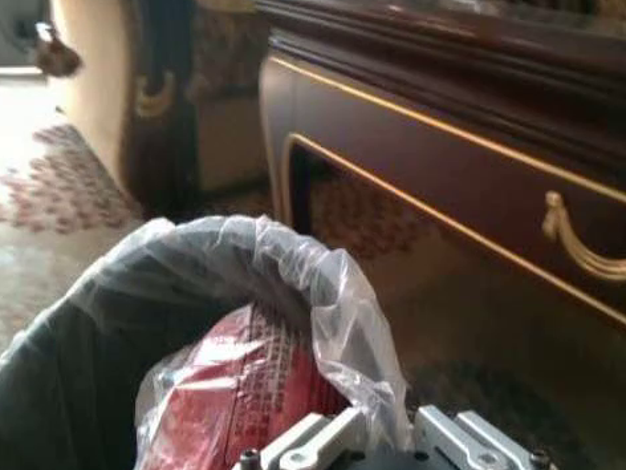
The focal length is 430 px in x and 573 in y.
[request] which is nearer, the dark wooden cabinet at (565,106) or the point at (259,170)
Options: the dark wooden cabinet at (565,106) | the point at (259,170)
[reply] the dark wooden cabinet at (565,106)
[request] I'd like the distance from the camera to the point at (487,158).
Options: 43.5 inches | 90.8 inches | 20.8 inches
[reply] 20.8 inches
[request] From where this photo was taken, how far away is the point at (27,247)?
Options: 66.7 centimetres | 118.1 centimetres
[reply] 118.1 centimetres
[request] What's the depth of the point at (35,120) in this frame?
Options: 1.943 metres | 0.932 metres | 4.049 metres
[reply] 1.943 metres
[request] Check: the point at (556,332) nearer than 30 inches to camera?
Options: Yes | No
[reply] No
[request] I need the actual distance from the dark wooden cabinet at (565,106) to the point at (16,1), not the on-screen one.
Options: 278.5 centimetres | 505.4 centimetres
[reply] 278.5 centimetres
